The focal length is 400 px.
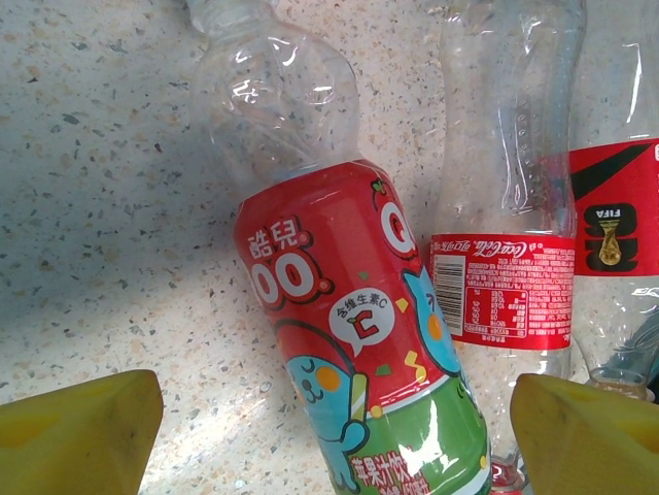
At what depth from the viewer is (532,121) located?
6.79 inches

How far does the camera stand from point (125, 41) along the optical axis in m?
0.146

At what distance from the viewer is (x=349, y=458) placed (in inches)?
5.07

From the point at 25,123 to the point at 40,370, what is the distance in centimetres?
8.5

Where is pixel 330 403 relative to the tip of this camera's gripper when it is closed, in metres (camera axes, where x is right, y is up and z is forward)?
(-0.001, -0.016, 0.034)

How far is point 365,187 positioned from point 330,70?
0.159ft

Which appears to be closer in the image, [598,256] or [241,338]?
[241,338]

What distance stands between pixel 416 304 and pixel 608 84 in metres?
0.255

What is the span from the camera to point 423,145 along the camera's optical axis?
8.10 inches

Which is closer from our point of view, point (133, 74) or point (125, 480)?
point (125, 480)

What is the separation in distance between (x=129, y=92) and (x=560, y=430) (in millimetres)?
166

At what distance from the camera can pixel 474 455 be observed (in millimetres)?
129

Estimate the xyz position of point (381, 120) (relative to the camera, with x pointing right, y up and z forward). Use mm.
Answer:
(25, 61, 194)

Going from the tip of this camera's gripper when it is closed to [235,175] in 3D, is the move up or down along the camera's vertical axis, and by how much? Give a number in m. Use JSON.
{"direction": "up", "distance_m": 0.059}

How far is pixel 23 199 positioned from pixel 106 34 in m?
0.066

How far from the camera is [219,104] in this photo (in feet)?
0.450

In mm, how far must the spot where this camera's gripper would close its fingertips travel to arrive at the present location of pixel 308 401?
45

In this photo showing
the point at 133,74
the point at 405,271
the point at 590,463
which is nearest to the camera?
the point at 590,463

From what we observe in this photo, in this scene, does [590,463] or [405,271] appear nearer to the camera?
[590,463]

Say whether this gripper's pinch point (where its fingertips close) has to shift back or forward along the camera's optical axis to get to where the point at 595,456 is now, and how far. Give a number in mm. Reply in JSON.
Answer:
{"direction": "back", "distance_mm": 28}

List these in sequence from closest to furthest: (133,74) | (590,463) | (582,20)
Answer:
(590,463) < (133,74) < (582,20)

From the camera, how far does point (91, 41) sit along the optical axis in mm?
141

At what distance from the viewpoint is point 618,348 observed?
0.700 ft

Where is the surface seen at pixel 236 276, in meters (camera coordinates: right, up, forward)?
(-0.039, -0.012, 0.166)

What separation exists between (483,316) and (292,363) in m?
0.080

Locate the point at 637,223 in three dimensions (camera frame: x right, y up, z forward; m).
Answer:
(0.144, 0.011, 0.185)

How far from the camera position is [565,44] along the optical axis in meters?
0.174
